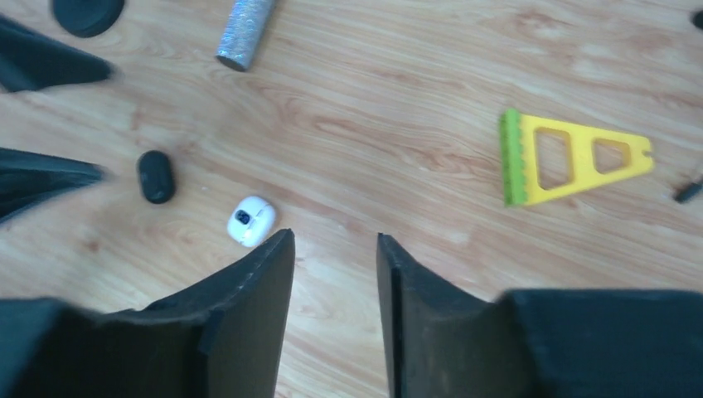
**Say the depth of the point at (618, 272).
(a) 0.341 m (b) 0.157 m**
a

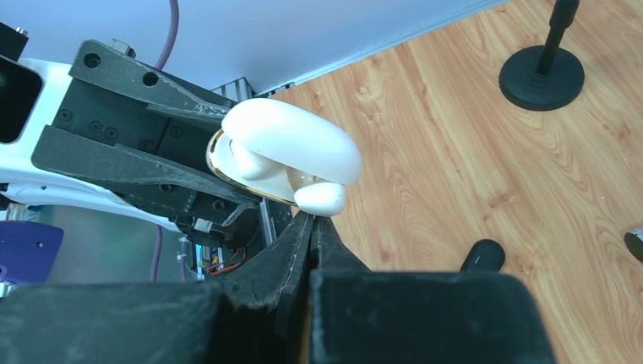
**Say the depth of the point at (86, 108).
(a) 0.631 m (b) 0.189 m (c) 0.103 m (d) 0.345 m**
b

